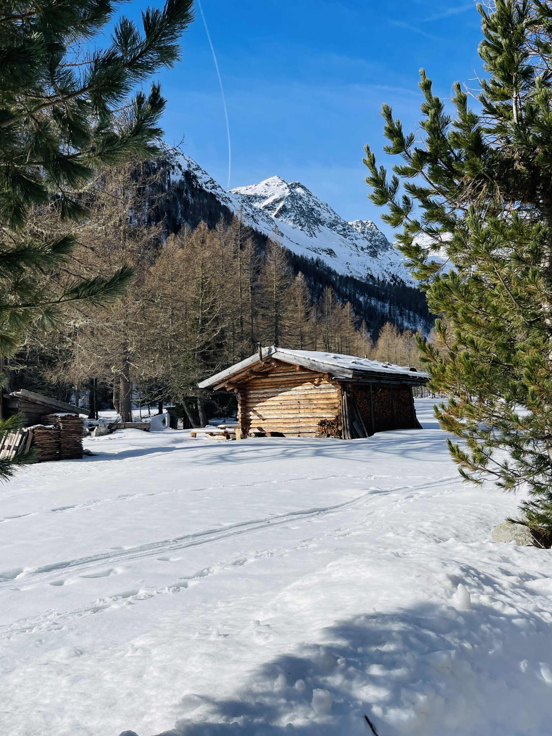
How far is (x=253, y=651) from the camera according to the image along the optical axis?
9.95 feet

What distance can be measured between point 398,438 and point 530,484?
1070 centimetres

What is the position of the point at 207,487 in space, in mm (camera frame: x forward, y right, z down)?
(9754, -1375, 2417)

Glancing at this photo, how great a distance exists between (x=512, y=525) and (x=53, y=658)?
5.37 metres

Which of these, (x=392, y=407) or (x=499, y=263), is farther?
(x=392, y=407)

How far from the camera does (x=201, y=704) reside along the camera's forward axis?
246 cm

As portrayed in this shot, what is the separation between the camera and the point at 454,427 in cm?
548

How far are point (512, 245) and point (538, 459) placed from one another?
8.76 feet

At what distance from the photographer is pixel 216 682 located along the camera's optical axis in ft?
8.85

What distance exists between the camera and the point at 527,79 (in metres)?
5.78

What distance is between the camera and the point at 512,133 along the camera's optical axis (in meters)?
5.43

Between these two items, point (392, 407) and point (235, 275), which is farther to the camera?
point (235, 275)

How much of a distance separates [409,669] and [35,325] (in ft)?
10.7

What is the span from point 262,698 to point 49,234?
12630 millimetres

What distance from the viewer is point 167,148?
3797 mm

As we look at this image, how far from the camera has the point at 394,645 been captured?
9.84ft

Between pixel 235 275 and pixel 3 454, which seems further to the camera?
pixel 235 275

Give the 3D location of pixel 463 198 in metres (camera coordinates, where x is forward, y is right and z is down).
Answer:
(5.78, 2.20, -1.98)

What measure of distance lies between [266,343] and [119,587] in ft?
108

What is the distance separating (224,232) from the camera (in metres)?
40.3

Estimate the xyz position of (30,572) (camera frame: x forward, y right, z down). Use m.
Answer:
(5.17, -2.62, 2.19)

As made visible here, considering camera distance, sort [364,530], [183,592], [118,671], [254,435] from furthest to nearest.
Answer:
[254,435] > [364,530] > [183,592] > [118,671]

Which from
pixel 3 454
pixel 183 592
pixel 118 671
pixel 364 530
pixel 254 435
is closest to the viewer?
pixel 118 671
